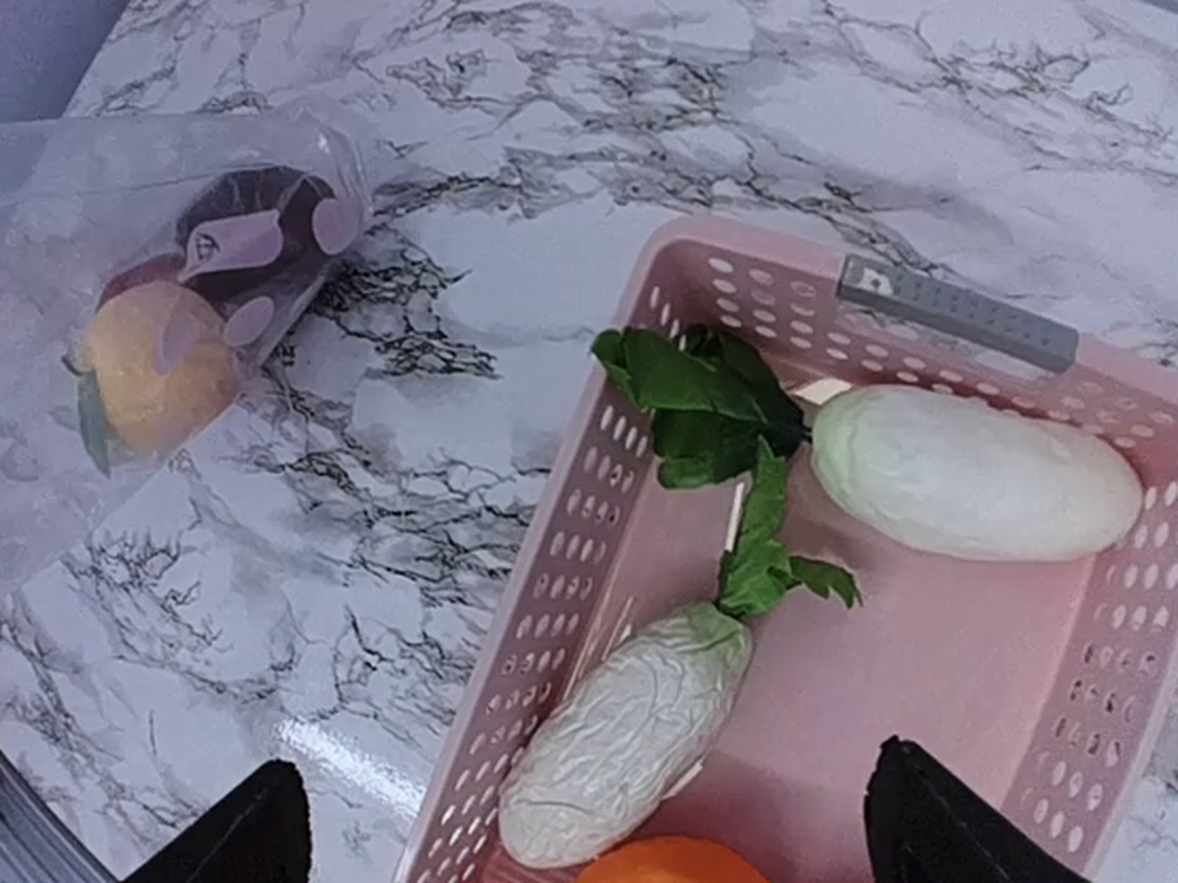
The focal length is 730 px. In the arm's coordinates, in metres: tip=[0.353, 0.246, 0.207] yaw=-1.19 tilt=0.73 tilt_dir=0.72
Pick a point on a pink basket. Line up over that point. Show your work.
Pink basket: pixel (1028, 673)
Going straight down, the gripper lands at: (705, 682)
Gap right in the image ≈ 0.126 m
Gap up in the image ≈ -0.010 m
Image right, in the arm's axes = (cos(yaw), sin(yaw)) = (cos(-1.19), sin(-1.19)) = (0.372, -0.928)
Image up, in the arm's axes = (-sin(yaw), cos(yaw)) = (0.928, 0.372)
Move = gap right * image right + gap up * image up = 0.126 * (0.372, -0.928) + (-0.010) * (0.928, 0.372) = (0.038, -0.121) m
New position = tip + move = (0.353, 0.246) + (0.038, -0.121) = (0.391, 0.125) m
Distance to move = sqrt(0.038^2 + (-0.121)^2) = 0.127 m
Lined up to begin with (within 0.02 m)? 0.127 >= 0.02, so no
